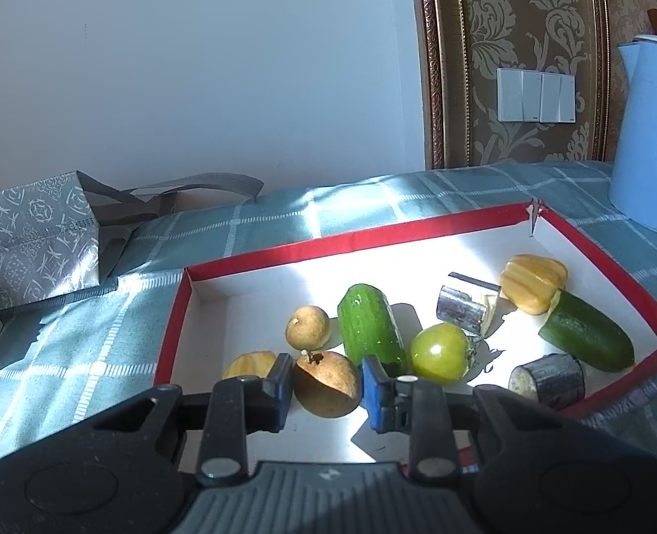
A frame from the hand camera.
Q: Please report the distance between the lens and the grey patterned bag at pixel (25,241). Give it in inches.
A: Around 11.6 inches.
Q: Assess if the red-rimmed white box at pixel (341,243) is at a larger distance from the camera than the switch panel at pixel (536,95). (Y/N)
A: N.
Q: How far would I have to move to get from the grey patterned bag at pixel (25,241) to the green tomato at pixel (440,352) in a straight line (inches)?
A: Around 16.0 inches.
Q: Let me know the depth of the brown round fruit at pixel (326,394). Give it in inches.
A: Around 5.2 inches.
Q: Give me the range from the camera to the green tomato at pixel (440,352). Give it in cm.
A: Around 17.9 centimetres.
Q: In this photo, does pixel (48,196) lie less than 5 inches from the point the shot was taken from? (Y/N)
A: N.
